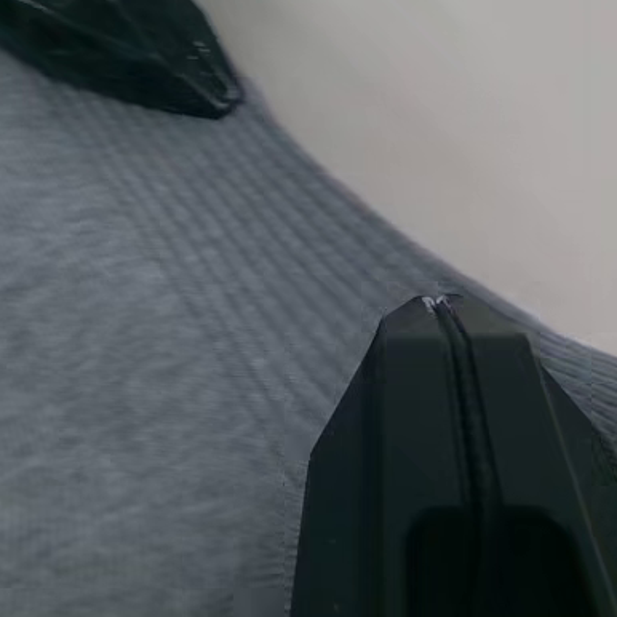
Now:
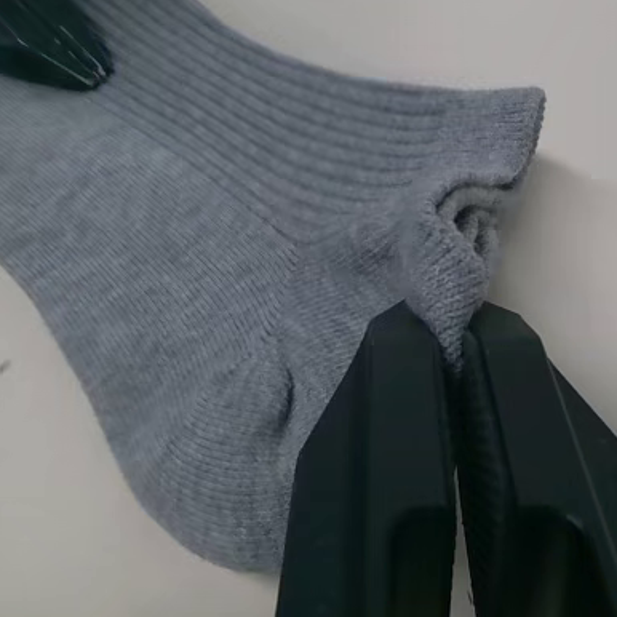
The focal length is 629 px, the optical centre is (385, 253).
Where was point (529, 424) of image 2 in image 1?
on the gripper
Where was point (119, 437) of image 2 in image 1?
out of view
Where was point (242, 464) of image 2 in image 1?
out of view
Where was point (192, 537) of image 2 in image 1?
out of view
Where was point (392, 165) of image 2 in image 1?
hidden
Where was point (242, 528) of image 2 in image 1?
out of view
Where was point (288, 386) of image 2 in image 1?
out of view
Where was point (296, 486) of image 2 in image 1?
on the gripper
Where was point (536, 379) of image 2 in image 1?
on the gripper
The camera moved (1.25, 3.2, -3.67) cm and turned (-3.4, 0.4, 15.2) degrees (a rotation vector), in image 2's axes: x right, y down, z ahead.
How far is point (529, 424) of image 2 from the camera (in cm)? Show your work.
Same point in image 1: it moves with the camera, so can't triangulate
Depth by eye ≈ 6.4 cm
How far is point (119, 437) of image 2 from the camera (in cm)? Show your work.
Same point in image 1: out of view, so can't triangulate
Depth by eye ≈ 10.5 cm
